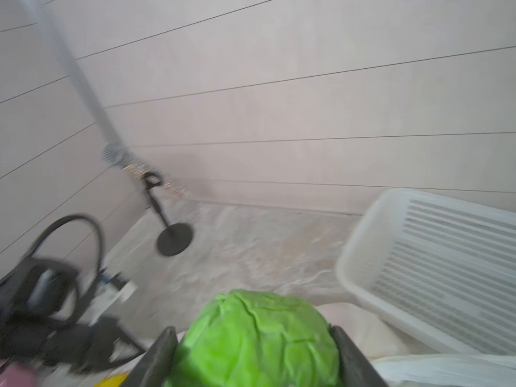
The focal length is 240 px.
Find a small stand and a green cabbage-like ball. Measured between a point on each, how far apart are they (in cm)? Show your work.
Small stand: at (173, 238), depth ≈ 69.3 cm
Green cabbage-like ball: at (256, 347), depth ≈ 7.3 cm
Difference across the image ≈ 24.5 cm
Depth difference = 69.3 − 7.3 = 62.0 cm
Distance = √(difference across the image² + depth difference²) = √(24.5² + 62.0²) = 66.7 cm
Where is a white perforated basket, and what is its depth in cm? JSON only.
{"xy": [478, 261], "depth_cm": 45.4}
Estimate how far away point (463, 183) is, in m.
0.513
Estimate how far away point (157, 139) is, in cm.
76.4
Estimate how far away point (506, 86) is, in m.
0.398
